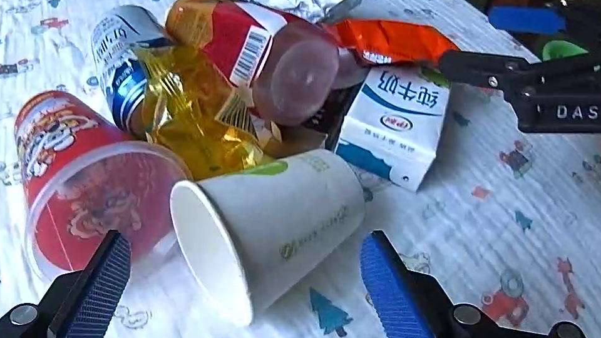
- To get the red cup near column 87, row 176 onto the white paper cup near column 255, row 230, is the required image direction down or up?
- down
- Is the white paper cup near column 255, row 230 under 5 cm across? (Y/N)
- N
- The white paper cup near column 255, row 230 is fixed in place; which horizontal direction should the red cup near column 87, row 176 be shifted to reach it?
- right
